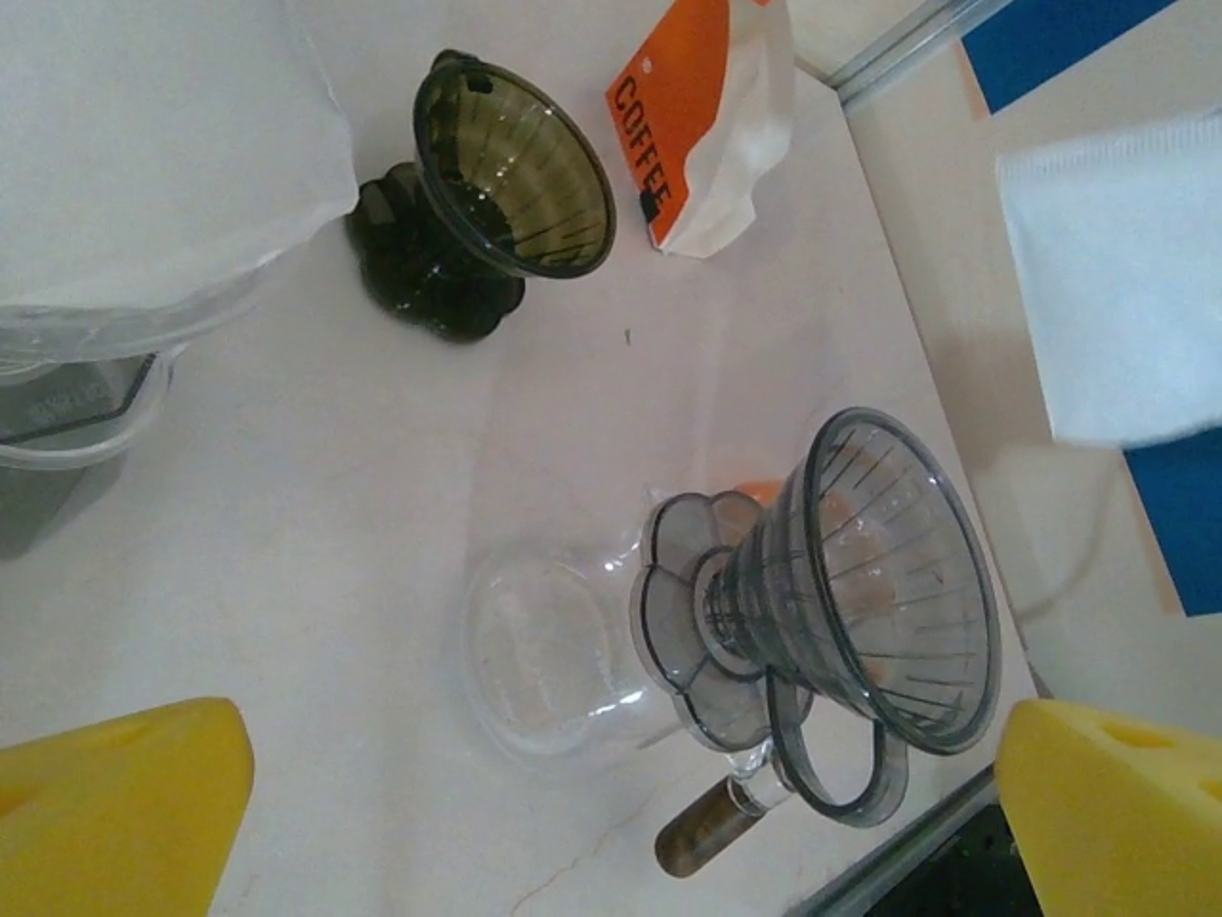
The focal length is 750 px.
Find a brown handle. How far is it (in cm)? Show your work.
Pixel: (722, 812)
Edge pixels: (688, 809), (721, 848)
Size in pixels = √((721 - 688)² + (848 - 809)²) = 51 px
True size ≈ 1.9 cm
Distance = focal length × true size / size in pixels = 750 × 1.9 / 51 = 27.9 cm
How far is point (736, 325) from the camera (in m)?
0.554
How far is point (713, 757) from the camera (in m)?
0.403
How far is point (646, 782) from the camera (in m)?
0.368
